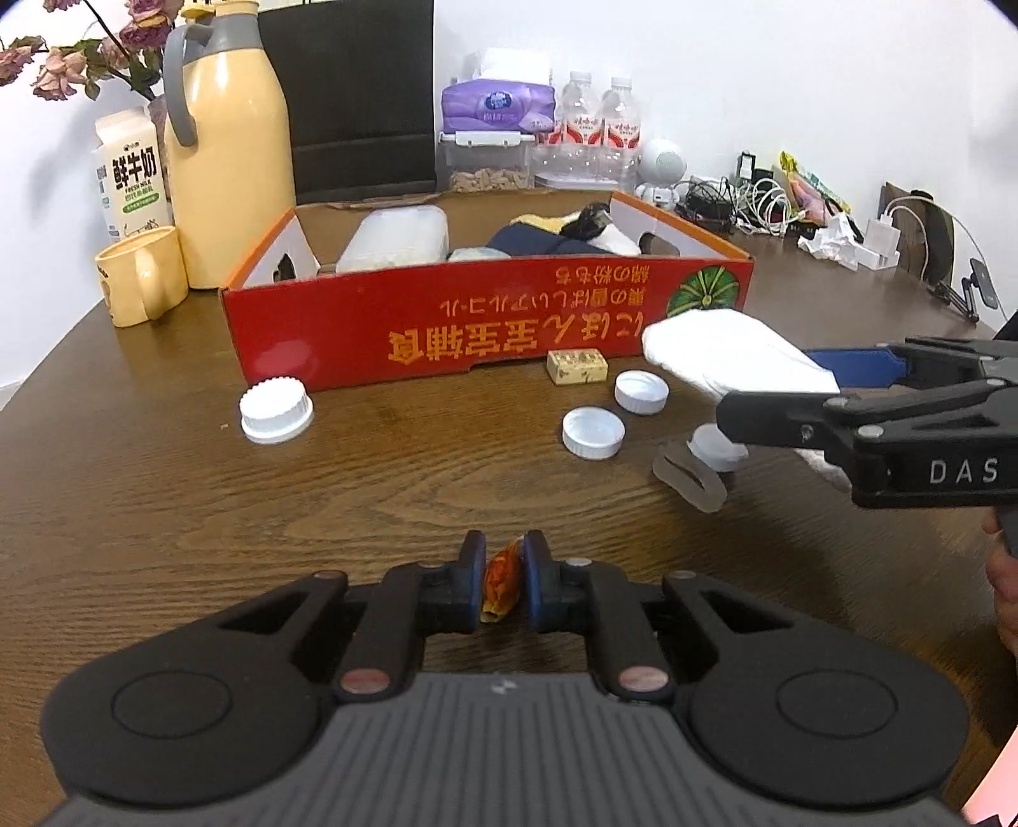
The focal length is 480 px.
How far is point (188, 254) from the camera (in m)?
0.39
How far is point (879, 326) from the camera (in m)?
0.40
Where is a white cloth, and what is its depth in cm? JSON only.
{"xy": [719, 351], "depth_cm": 16.8}
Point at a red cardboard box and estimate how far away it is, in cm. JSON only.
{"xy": [355, 328], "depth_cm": 24.1}
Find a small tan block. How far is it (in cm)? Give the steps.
Location: (567, 366)
Opposite edges: (546, 368), (607, 364)
Apparent span = √((607 - 546)² + (368 - 364)²) = 61 px
Real span ≈ 3.5 cm
Depth = focal length × real span / apparent span = 480 × 3.5 / 61 = 27.5 cm
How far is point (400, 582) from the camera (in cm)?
9.2
